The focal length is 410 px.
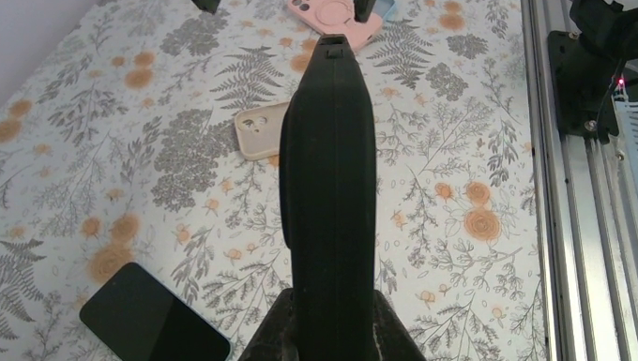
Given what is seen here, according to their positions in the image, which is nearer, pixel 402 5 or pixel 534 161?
pixel 534 161

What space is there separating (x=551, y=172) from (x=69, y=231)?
0.560 m

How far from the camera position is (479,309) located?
0.400 meters

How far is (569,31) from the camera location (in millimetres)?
609

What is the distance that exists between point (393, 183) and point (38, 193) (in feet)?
1.372

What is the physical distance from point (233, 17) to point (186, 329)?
48.4cm

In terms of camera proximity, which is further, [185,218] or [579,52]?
[579,52]

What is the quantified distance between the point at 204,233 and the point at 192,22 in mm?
377

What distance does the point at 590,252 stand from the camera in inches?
16.77

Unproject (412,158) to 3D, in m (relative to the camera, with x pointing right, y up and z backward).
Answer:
(0.114, 0.027, -0.497)

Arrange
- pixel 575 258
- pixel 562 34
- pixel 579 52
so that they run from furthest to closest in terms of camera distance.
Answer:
pixel 562 34 → pixel 579 52 → pixel 575 258

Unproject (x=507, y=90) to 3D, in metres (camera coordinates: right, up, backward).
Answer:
(0.262, 0.125, -0.556)

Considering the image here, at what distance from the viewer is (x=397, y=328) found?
0.072 m

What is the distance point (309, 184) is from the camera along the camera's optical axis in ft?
0.191

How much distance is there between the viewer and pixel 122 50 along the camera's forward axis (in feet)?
2.007

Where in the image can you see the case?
(260,134)

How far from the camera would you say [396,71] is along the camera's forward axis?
1.899 ft

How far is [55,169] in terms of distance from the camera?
49.7 centimetres
